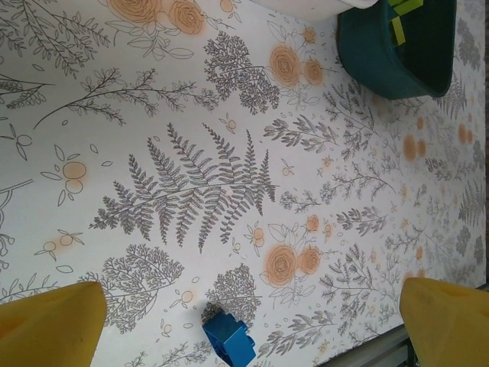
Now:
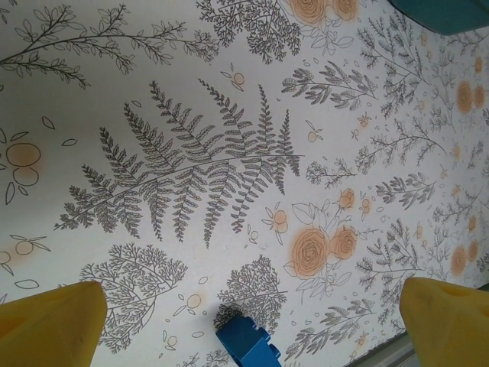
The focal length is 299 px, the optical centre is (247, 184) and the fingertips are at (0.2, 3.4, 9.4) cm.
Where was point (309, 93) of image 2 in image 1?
[284, 138]
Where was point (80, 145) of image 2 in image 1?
[114, 166]
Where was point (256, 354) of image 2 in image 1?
[236, 339]
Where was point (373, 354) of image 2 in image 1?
[333, 362]
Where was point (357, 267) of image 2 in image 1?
[320, 282]
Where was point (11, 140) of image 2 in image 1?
[68, 159]
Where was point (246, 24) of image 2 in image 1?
[239, 85]
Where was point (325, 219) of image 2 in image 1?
[294, 238]
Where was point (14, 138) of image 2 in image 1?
[69, 157]
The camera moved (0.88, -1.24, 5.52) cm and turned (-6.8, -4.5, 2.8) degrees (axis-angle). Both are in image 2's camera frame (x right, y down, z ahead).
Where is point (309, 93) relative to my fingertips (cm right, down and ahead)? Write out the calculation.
Match in image 1: (284, 138)
Lens distortion: small
Corrected for the turn = (284, 138) rotated by (6.8, 4.5, -2.8) degrees = (306, 98)
Parallax in y = 98 - 93 = 5 px, too small to triangulate
Depth by eye ~ 22.5 cm
Right of the camera = (x - centre x) * depth / focal length = (309 - 247) * 22.5 / 299 = 4.7 cm
Down from the camera = (y - centre y) * depth / focal length = (93 - 184) * 22.5 / 299 = -6.8 cm
From the fingertips = (right, down, depth) - fingertips = (4.7, -6.8, 22.5) - (0.2, 3.4, 9.4) = (4.5, -10.2, 13.1) cm
Between the fingers? no
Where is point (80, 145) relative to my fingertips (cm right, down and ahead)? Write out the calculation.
Match in image 1: (114, 166)
Lens distortion: small
Corrected for the turn = (114, 166) rotated by (6.8, 4.5, -2.8) degrees = (138, 137)
Parallax in x = 138 - 80 = 58 px
Pixels from centre = 138 - 247 = -109 px
Depth = (focal length * move right - pixels from centre * move ahead) / parallax = (299 * 0.88 - (-109) * 5.52) / 58 = (263.12 - (-601.68)) / 58 = 864.8 / 58 = 14.9 cm
Right of the camera = (x - centre x) * depth / focal length = (80 - 247) * 14.9 / 299 = -8.3 cm
Down from the camera = (y - centre y) * depth / focal length = (145 - 184) * 14.9 / 299 = -1.9 cm
From the fingertips = (right, down, depth) - fingertips = (-8.3, -1.9, 14.9) - (0.2, 3.4, 9.4) = (-8.5, -5.3, 5.5) cm
Between the fingers? no
